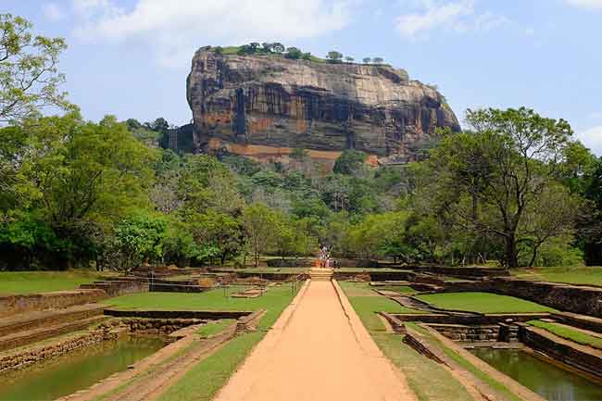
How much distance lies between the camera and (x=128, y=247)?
3456cm

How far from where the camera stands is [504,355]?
15.9 meters

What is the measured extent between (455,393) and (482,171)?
24.8m

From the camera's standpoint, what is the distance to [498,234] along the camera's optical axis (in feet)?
104

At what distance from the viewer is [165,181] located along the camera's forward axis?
6938 centimetres

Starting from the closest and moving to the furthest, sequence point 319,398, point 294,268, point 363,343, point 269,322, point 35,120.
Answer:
point 319,398 < point 363,343 < point 269,322 < point 35,120 < point 294,268

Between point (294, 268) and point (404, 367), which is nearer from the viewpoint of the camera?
point (404, 367)

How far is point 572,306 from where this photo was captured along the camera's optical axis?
18.2m

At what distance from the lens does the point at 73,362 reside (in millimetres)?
15211

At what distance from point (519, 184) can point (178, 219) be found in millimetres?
26884

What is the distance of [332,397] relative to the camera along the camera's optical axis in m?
8.20

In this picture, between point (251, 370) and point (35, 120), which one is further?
point (35, 120)

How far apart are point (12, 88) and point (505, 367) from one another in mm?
20490

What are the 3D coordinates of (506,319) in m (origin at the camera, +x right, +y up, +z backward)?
(6.76, -3.94, -17.89)

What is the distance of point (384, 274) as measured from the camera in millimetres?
39344

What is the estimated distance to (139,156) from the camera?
35281mm

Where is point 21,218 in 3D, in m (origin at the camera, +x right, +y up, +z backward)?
(-15.37, -0.97, -29.89)

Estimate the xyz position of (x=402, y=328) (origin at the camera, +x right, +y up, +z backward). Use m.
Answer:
(2.85, -3.59, -15.25)

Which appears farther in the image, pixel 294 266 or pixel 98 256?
pixel 294 266

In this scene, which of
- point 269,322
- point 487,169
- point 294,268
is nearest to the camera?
point 269,322

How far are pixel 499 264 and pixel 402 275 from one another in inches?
270

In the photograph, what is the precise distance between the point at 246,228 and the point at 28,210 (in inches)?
800

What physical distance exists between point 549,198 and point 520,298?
451 inches
